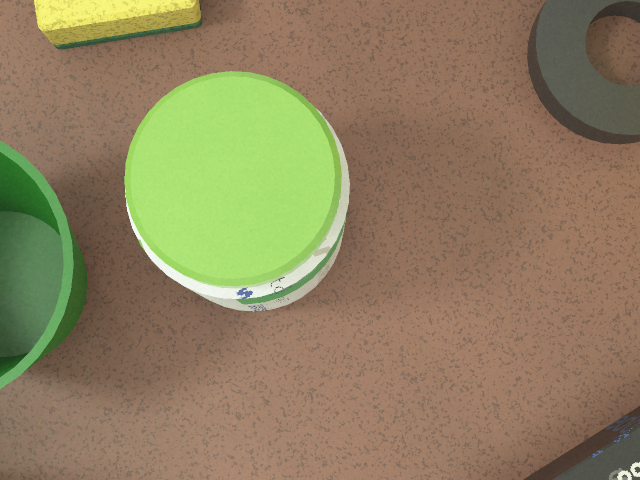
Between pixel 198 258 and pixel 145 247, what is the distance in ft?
0.087

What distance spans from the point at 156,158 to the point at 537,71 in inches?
6.67

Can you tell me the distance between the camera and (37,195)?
40.0 centimetres

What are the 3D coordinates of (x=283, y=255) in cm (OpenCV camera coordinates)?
(-1.0, 0.4, 34.3)

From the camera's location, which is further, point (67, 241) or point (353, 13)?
point (353, 13)

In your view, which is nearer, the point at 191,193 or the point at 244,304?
the point at 191,193

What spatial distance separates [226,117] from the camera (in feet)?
1.139

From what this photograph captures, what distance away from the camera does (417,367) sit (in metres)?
0.453

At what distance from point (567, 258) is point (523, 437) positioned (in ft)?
0.227

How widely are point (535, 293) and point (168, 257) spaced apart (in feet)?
0.551

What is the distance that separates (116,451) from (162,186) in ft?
0.472

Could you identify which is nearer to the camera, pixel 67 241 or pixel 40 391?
pixel 67 241

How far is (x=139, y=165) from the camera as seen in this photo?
1.135ft

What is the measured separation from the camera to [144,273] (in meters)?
0.457

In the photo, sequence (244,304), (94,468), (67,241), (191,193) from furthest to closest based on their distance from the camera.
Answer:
(94,468), (244,304), (67,241), (191,193)

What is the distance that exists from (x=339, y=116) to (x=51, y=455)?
0.167m

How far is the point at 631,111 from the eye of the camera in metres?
0.443

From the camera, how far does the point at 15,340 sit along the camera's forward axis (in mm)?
450

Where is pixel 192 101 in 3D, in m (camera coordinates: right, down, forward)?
(-0.037, -0.040, 0.348)

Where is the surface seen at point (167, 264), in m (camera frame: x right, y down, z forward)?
(-0.043, 0.007, 0.345)

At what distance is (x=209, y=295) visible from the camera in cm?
36.2

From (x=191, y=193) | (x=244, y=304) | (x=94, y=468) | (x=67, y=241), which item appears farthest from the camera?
(x=94, y=468)

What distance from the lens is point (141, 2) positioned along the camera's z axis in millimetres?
437
